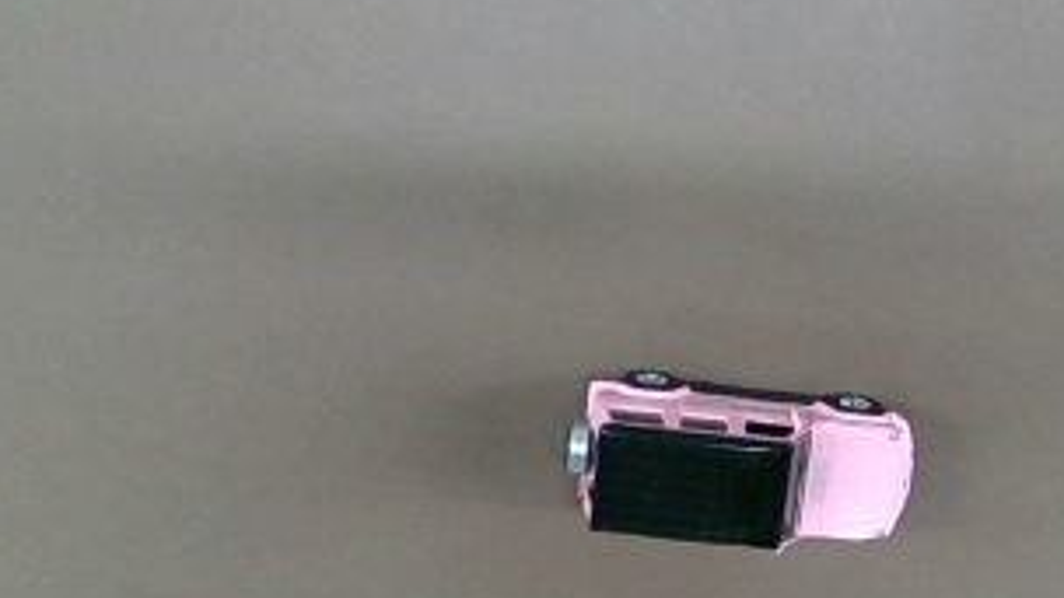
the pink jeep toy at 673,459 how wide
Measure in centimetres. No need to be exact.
About 6 cm.
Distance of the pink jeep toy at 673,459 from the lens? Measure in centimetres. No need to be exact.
About 49 cm.
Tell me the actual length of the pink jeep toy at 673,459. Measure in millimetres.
About 128 mm.
